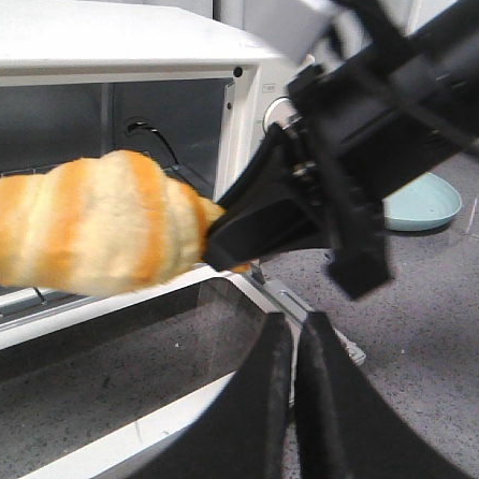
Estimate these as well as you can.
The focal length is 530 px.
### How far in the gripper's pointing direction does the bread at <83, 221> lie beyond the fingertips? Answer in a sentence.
Counting only the direction the gripper points, the bread at <83, 221> is ahead of the jaw tips by 4.7 inches.

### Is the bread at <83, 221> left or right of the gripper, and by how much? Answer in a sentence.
Laterally, the bread at <83, 221> lies away from the gripper tips by 3.6 inches to the left.

